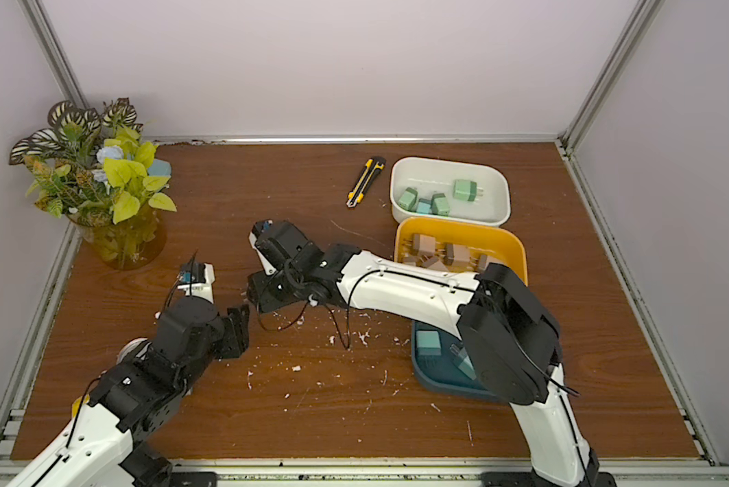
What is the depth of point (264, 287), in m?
0.807
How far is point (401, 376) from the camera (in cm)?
87.0
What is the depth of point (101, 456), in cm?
50.8
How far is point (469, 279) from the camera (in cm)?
55.1
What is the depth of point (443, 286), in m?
0.558
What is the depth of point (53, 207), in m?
0.834
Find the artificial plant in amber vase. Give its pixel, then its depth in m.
(110, 179), 0.819 m
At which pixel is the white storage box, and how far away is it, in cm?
(443, 189), 111.1 cm
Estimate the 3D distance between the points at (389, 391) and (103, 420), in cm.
49.0
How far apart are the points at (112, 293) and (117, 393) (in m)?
0.448
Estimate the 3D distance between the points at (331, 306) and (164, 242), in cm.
50.9
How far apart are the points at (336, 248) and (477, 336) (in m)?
0.243
